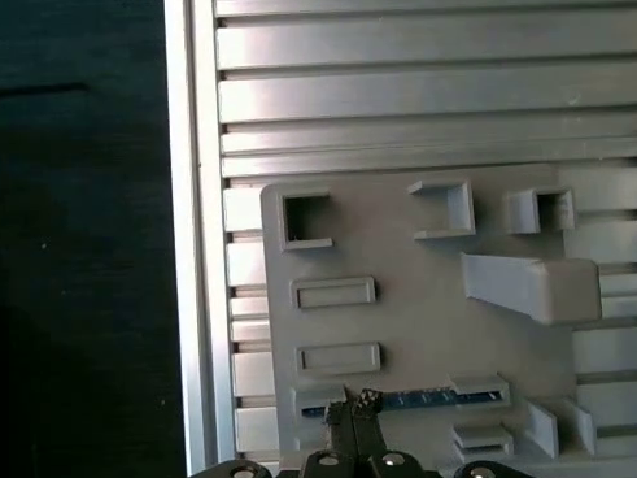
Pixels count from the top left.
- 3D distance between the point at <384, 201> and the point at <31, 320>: 111.9cm
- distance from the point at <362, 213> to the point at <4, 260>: 113.5cm
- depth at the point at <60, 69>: 120.9cm
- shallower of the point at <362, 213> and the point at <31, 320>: the point at <362, 213>
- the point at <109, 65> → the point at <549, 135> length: 111.7cm
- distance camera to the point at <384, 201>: 37.0cm
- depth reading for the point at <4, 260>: 120.1cm
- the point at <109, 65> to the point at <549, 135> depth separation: 82.7cm
